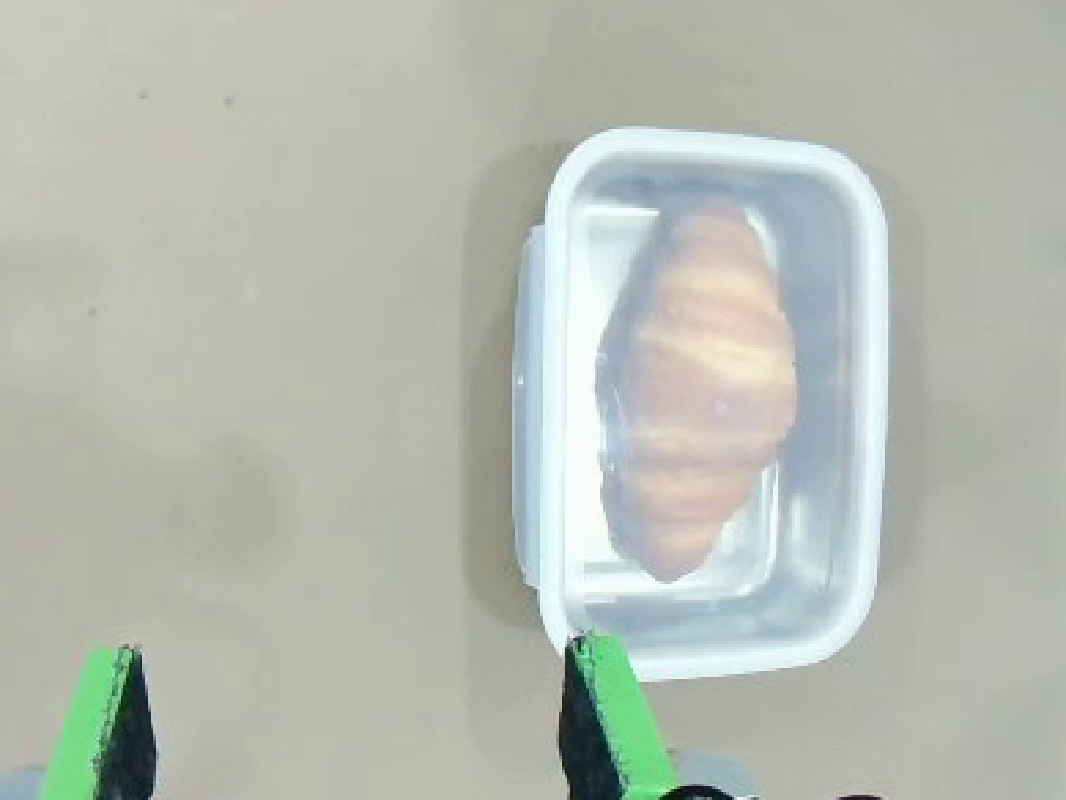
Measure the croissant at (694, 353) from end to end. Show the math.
True size ≈ 13.8 cm
Edges: (688, 210), (705, 560)
Apparent size = √((705 - 688)² + (560 - 210)²) = 350 px
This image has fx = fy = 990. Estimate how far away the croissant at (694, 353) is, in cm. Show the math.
Distance from the camera = focal length × true size / apparent size = 990 × 13.8 / 350 = 39.0 cm
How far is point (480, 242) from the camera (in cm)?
37.7
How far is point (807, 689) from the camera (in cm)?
41.1
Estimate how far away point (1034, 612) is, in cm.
42.8
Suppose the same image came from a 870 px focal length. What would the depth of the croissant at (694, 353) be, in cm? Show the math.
Distance from the camera = focal length × true size / apparent size = 870 × 13.8 / 350 = 34.3 cm
